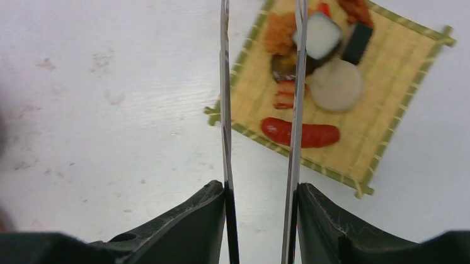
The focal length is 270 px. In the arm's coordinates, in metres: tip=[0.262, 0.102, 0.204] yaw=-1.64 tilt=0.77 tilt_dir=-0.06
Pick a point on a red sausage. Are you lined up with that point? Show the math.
Red sausage: pixel (319, 134)
Spot straight below the gripper: (262, 148)
Offset right in the image ≈ 0.067 m
Offset up in the image ≈ 0.019 m
Image right, in the arm's axes = (cos(yaw), sin(yaw)) = (cos(-1.64), sin(-1.64)) = (-0.069, -0.998)
Image up, in the arm's axes = (-sin(yaw), cos(yaw)) = (0.998, -0.069)
Move = offset right * image right + offset up * image up = 0.067 * (-0.069, -0.998) + 0.019 * (0.998, -0.069) = (0.014, -0.068) m
Goal = tip + move = (0.262, 0.102) + (0.014, -0.068) = (0.276, 0.034) m
Length of the move = sqrt(0.014^2 + (-0.068)^2) = 0.069 m
Lined up (within 0.02 m)? 0.069 >= 0.02, so no
